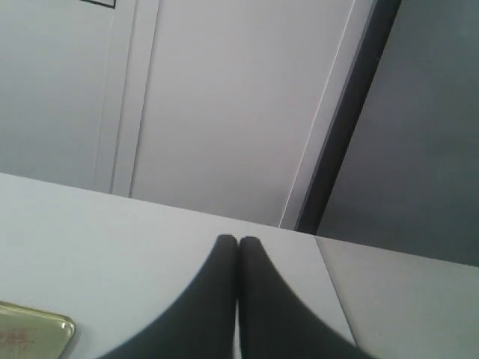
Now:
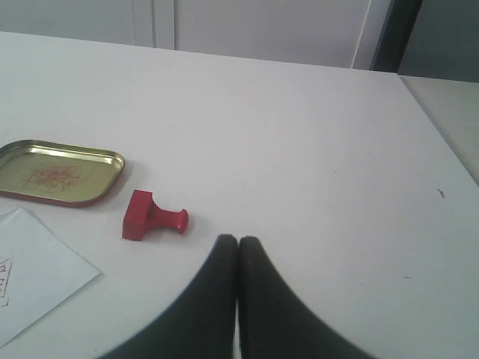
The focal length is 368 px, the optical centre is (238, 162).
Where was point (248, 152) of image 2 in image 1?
hidden
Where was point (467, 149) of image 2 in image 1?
[359, 320]
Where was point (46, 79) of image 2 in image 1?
[13, 226]
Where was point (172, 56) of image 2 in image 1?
[129, 204]
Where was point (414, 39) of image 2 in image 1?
[330, 204]
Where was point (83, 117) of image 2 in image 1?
[42, 272]
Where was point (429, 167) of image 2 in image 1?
hidden
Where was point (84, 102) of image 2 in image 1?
[45, 255]
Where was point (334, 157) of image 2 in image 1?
hidden
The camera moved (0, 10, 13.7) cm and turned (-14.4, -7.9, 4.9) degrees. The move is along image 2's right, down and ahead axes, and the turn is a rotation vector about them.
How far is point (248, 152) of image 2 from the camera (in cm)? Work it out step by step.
Same point in image 1: hidden, so can't triangulate
Estimated depth ≈ 46.0 cm
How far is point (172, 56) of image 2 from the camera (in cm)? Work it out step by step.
Same point in image 1: (129, 204)
Lens distortion: small
Without the rotation = (129, 204) rotated by (14.4, 7.9, -4.9) degrees = (182, 118)
Parallax in y = 118 − 56 = 62 px
Pixels from centre = 118 − 162 = -44 px
Depth = (focal length × move down − pixels from centre × move ahead) / parallax = (368 × 10 − (-44) × 13.7) / 62 = (3680 − (-602.8)) / 62 = 4282.8 / 62 = 69.1 cm
